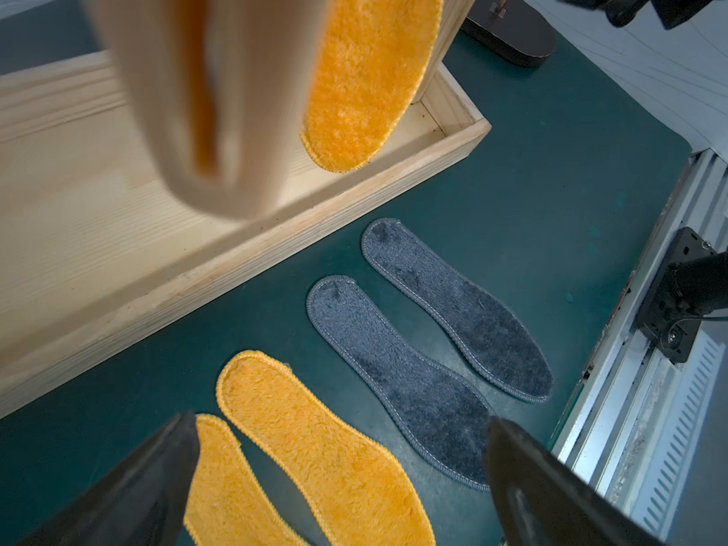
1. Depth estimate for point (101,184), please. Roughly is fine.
28 cm
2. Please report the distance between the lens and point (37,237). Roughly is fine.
25 cm
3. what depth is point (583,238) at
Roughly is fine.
44 cm
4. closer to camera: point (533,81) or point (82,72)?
point (82,72)
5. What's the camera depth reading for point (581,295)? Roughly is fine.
41 cm
